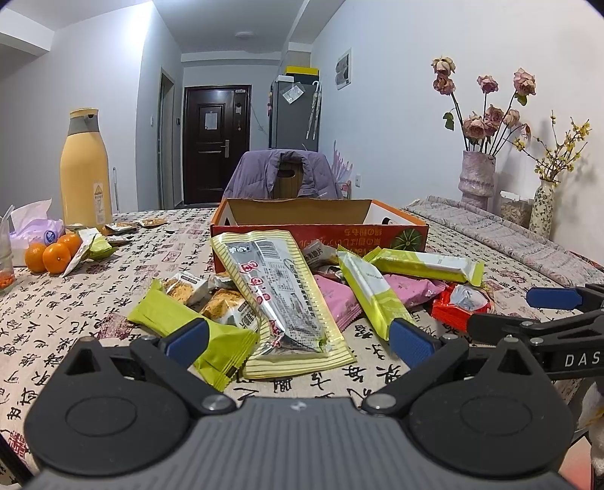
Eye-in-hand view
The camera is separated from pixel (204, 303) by 0.3 m.
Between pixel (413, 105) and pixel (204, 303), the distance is 1.5 m.
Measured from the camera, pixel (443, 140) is 1.1 m away.
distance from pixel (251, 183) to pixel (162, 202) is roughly 2.8 m
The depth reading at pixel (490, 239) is 0.6 m.
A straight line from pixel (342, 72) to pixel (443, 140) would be 1.6 m long.
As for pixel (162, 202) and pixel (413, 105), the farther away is pixel (162, 202).
